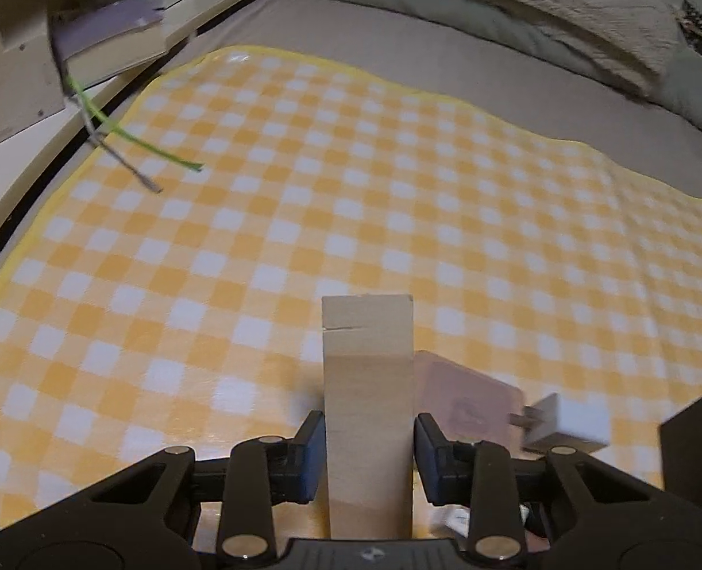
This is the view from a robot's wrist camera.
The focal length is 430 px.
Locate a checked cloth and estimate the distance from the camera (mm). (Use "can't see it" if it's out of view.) (431, 225), 322 millimetres
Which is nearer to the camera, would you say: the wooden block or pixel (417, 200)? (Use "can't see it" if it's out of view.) The wooden block.
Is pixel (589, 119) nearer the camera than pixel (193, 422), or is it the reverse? Pixel (193, 422).
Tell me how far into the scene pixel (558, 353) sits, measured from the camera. Roughly 276 millimetres.
